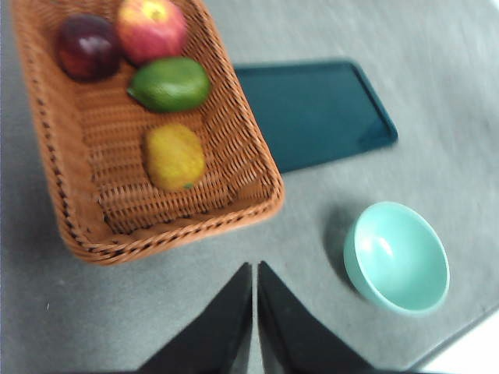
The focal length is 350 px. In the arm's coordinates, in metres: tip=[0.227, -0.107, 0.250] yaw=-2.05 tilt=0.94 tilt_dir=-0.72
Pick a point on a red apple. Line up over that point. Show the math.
Red apple: pixel (151, 30)
Spot straight below the gripper: (176, 350)
Offset right in the image ≈ -0.069 m
Offset up in the image ≈ 0.284 m
Image right, in the arm's axes = (cos(yaw), sin(yaw)) = (cos(-2.05), sin(-2.05)) = (-0.461, -0.887)
Image up, in the arm's axes = (-sin(yaw), cos(yaw)) = (0.887, -0.461)
Move = offset right * image right + offset up * image up = -0.069 * (-0.461, -0.887) + 0.284 * (0.887, -0.461) = (0.284, -0.070) m
New position = tip + move = (0.227, -0.107) + (0.284, -0.070) = (0.511, -0.177) m
Distance to move = sqrt(0.284^2 + (-0.070)^2) = 0.292 m
Already lined up (within 0.02 m)? 0.292 >= 0.02, so no
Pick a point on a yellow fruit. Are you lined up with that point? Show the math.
Yellow fruit: pixel (173, 156)
Spot straight below the gripper: (176, 350)
Offset right in the image ≈ -0.028 m
Offset up in the image ≈ 0.157 m
Image right, in the arm's axes = (cos(yaw), sin(yaw)) = (cos(-2.05), sin(-2.05)) = (-0.461, -0.887)
Image up, in the arm's axes = (-sin(yaw), cos(yaw)) = (0.887, -0.461)
Move = offset right * image right + offset up * image up = -0.028 * (-0.461, -0.887) + 0.157 * (0.887, -0.461) = (0.152, -0.048) m
New position = tip + move = (0.227, -0.107) + (0.152, -0.048) = (0.379, -0.155) m
Distance to move = sqrt(0.152^2 + (-0.048)^2) = 0.159 m
Lined up (within 0.02 m)? 0.159 >= 0.02, so no
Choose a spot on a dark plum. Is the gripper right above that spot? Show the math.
Dark plum: pixel (87, 47)
Spot straight below the gripper: (176, 350)
Offset right in the image ≈ -0.121 m
Offset up in the image ≈ 0.247 m
Image right, in the arm's axes = (cos(yaw), sin(yaw)) = (cos(-2.05), sin(-2.05)) = (-0.461, -0.887)
Image up, in the arm's axes = (-sin(yaw), cos(yaw)) = (0.887, -0.461)
Move = offset right * image right + offset up * image up = -0.121 * (-0.461, -0.887) + 0.247 * (0.887, -0.461) = (0.275, -0.007) m
New position = tip + move = (0.227, -0.107) + (0.275, -0.007) = (0.502, -0.114) m
Distance to move = sqrt(0.275^2 + (-0.007)^2) = 0.275 m
Lined up (within 0.02 m)? 0.275 >= 0.02, so no
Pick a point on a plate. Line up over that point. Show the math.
Plate: pixel (312, 113)
Spot straight below the gripper: (176, 350)
Offset right in the image ≈ 0.149 m
Offset up in the image ≈ 0.302 m
Image right, in the arm's axes = (cos(yaw), sin(yaw)) = (cos(-2.05), sin(-2.05)) = (-0.461, -0.887)
Image up, in the arm's axes = (-sin(yaw), cos(yaw)) = (0.887, -0.461)
Move = offset right * image right + offset up * image up = 0.149 * (-0.461, -0.887) + 0.302 * (0.887, -0.461) = (0.199, -0.271) m
New position = tip + move = (0.227, -0.107) + (0.199, -0.271) = (0.426, -0.378) m
Distance to move = sqrt(0.199^2 + (-0.271)^2) = 0.336 m
Already lined up (within 0.02 m)? 0.336 >= 0.02, so no
